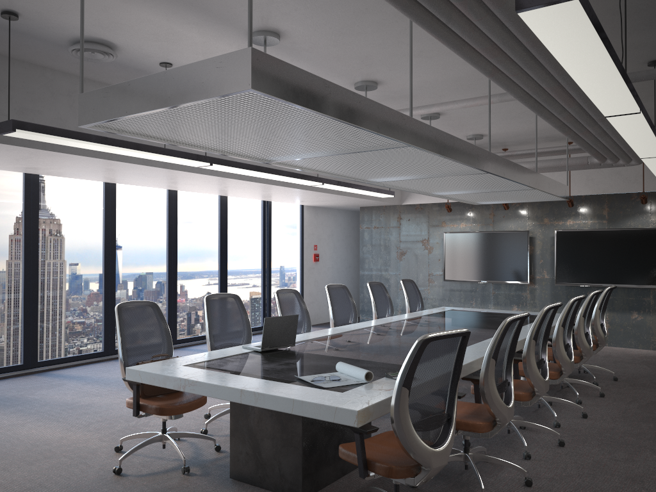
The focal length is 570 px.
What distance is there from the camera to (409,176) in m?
5.67

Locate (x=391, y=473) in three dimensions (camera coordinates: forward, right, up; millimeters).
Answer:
(2898, 322, -1158)

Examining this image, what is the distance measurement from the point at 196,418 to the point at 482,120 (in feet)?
17.2

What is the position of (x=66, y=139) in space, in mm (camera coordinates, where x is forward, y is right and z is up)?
(4566, -2098, 857)

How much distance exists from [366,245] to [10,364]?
23.2 feet

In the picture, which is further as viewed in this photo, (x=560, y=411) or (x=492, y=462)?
(x=560, y=411)

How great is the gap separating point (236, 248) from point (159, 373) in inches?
265

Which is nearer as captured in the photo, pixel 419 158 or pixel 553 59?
pixel 553 59

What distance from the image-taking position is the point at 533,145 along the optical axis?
9.52 meters

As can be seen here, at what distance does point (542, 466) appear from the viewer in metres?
4.14

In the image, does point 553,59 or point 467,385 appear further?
point 467,385

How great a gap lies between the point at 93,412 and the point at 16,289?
2601 millimetres

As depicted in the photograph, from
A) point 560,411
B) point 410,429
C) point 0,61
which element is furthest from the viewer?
point 560,411

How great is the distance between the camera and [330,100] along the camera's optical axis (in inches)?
122

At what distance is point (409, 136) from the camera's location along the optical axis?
3.89m

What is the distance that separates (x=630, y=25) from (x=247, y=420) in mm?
4184

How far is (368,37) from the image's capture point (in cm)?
475

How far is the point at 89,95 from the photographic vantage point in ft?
10.8

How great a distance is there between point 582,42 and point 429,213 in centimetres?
891

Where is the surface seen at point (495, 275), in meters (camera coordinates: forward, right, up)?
(10.40, 3.07, -0.55)

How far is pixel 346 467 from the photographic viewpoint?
13.0 ft

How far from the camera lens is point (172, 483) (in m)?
3.81

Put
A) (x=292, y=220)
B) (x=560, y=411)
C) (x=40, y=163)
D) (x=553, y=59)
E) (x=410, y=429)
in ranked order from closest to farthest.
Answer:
1. (x=410, y=429)
2. (x=553, y=59)
3. (x=560, y=411)
4. (x=40, y=163)
5. (x=292, y=220)
